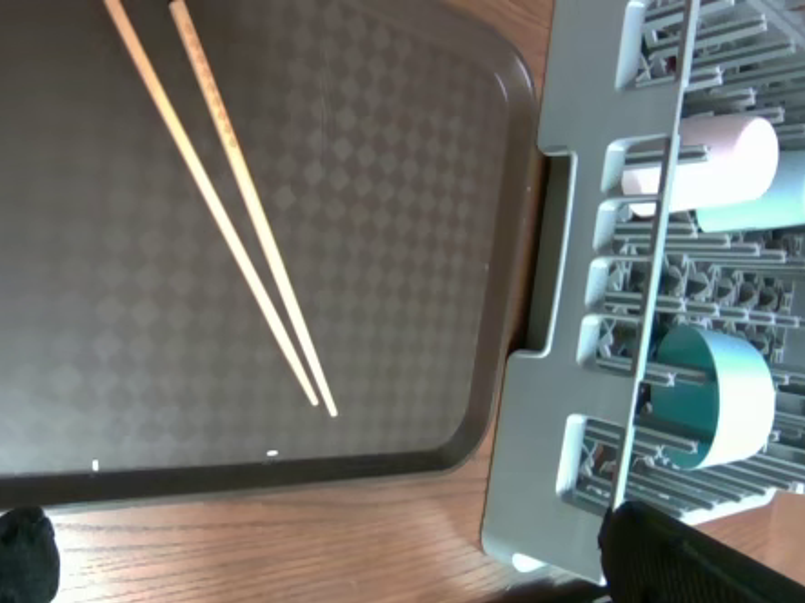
The TCP must translate sideways to align with the chopstick located at column 188, row 37, by 0.067 meters to the left.
Looking down the gripper's axis, the fingertips are behind the chopstick located at column 188, row 37 by 0.255 meters.
Along the camera's viewing axis, the brown tray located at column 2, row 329 is 0.265 meters out.
In the left-right direction, the brown tray is displaced from the claw by 0.144 meters to the left.
